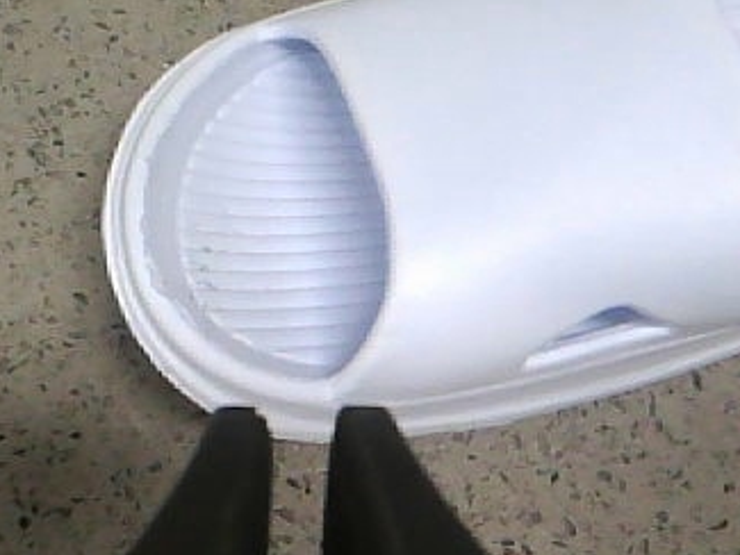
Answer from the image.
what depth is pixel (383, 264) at 8.6 in.
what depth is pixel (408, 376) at 8.1 in.
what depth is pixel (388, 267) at 8.1 in.
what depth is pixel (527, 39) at 8.6 in.
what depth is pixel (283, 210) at 8.8 in.
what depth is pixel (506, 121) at 8.3 in.
